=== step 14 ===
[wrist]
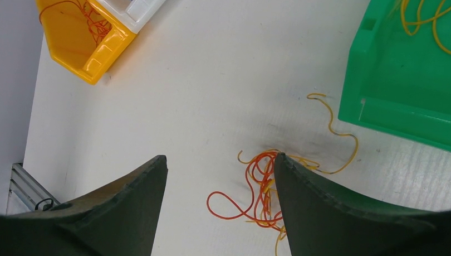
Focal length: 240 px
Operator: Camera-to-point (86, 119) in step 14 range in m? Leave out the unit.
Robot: 0.442
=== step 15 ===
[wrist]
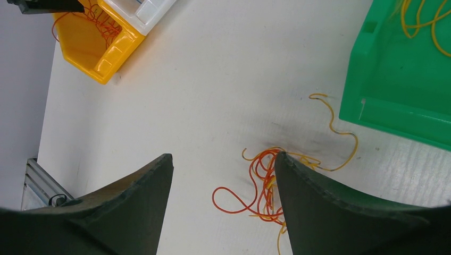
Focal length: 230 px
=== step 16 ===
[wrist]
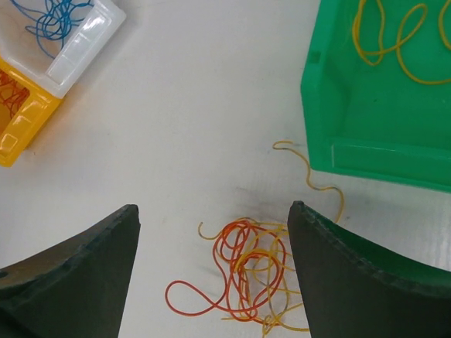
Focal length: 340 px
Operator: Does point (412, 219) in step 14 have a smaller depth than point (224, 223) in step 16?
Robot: yes
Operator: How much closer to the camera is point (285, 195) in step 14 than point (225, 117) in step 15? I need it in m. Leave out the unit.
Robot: 0.163
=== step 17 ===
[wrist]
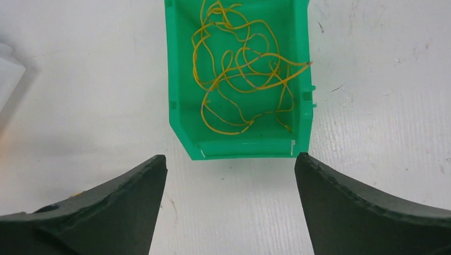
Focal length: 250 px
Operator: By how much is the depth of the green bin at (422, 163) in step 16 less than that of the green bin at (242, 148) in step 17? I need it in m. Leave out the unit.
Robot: 0.068
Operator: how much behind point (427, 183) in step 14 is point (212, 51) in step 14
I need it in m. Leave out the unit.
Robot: 0.113
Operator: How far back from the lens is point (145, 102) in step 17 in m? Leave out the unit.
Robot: 0.313
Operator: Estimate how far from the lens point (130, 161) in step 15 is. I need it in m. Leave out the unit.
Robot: 0.385
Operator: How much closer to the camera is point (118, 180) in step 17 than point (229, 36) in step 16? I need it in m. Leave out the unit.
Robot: 0.196
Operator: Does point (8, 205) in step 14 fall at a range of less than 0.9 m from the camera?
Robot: yes
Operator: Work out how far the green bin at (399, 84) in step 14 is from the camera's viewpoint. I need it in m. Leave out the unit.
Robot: 0.196
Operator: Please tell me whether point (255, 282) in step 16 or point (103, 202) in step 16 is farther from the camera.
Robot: point (103, 202) in step 16
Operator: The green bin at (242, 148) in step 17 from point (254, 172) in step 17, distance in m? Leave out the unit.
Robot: 0.051
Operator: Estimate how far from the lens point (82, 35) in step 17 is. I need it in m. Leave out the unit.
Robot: 0.329
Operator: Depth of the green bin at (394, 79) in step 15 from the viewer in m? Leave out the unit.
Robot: 0.193
